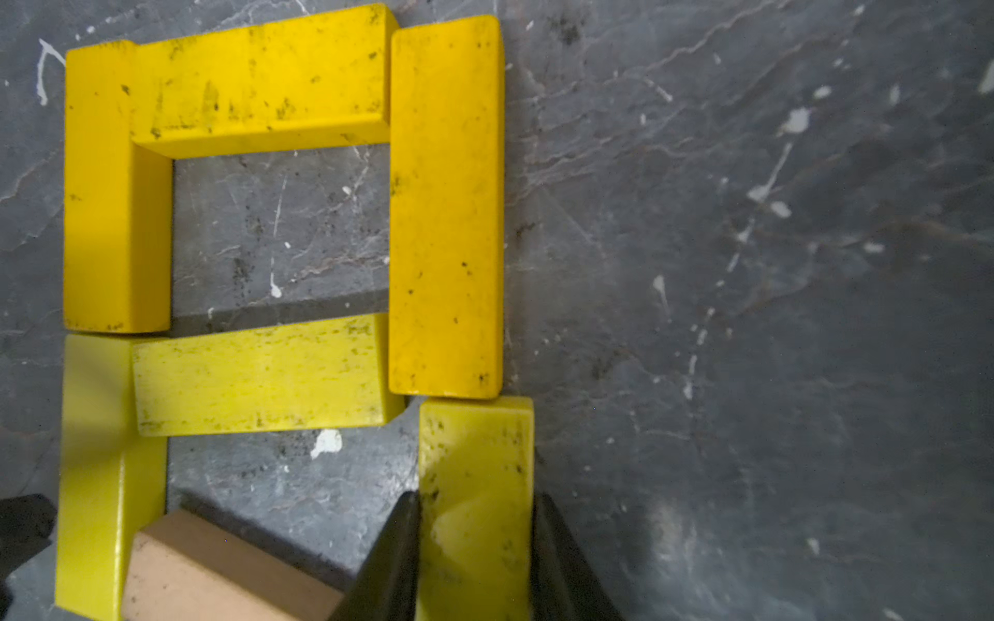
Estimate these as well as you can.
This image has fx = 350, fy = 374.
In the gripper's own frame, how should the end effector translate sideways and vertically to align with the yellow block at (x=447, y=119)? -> 0.9 centimeters to the left / 8.9 centimeters up.
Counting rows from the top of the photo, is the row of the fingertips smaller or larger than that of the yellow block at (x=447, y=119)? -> Larger.
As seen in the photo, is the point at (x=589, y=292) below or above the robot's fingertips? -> Above.
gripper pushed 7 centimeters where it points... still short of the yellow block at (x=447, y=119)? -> No.
